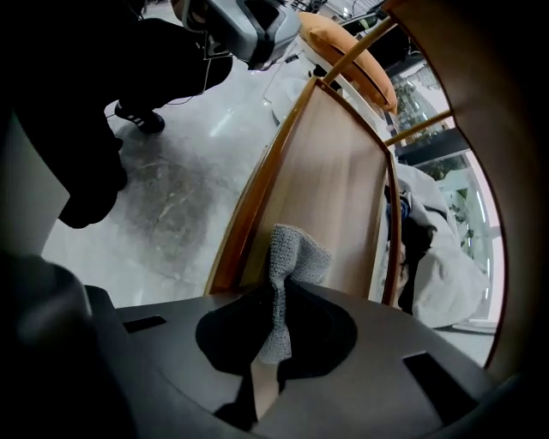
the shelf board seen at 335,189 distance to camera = 0.172m
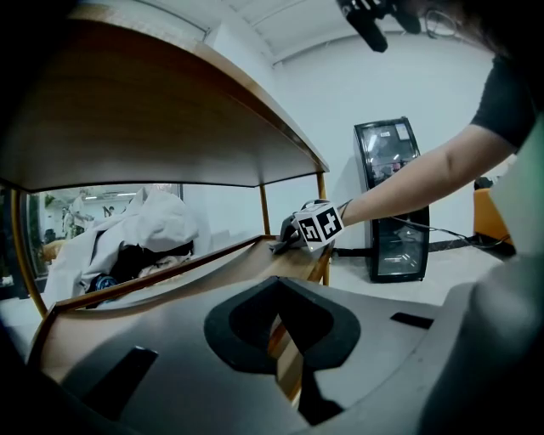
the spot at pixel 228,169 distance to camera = 0.240m
